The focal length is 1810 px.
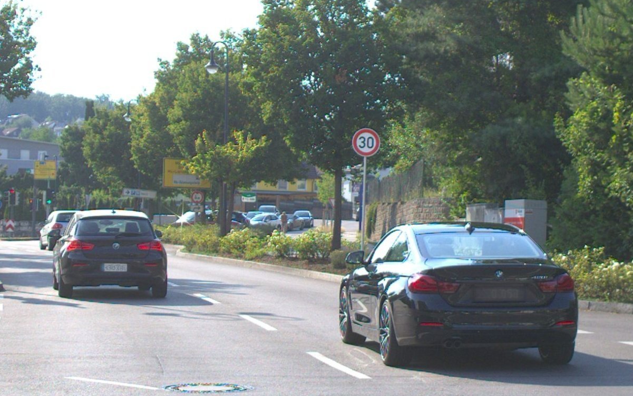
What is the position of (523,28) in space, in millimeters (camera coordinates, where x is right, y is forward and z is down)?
(4762, 41711, -3872)

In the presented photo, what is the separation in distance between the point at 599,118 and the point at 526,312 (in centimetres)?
1764

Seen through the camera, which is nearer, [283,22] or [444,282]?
[444,282]

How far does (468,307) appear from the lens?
16.4 metres

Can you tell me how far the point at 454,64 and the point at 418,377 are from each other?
26.1 metres

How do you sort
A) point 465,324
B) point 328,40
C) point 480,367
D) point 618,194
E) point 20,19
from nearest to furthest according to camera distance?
point 465,324, point 480,367, point 618,194, point 328,40, point 20,19

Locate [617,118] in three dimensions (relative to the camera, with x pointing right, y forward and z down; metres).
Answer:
(5.55, 33.42, -1.45)

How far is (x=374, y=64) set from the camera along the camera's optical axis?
40186 mm

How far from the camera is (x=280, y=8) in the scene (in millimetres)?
42543

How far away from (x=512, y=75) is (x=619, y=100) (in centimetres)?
781

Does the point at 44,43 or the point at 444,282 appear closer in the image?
the point at 444,282

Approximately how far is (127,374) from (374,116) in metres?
25.1

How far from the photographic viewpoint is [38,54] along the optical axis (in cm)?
4488

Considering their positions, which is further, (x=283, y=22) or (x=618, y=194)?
(x=283, y=22)

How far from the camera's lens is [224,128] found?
66242mm

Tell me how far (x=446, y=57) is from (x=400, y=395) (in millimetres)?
27204

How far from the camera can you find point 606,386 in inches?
609

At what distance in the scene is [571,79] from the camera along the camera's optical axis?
3985 centimetres

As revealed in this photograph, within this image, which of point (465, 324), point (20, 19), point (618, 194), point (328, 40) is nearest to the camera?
point (465, 324)

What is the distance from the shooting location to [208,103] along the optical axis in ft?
219

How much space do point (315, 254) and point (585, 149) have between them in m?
8.47

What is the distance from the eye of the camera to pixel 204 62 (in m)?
76.6

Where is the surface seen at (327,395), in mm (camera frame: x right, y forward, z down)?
(89, 14477, 1574)
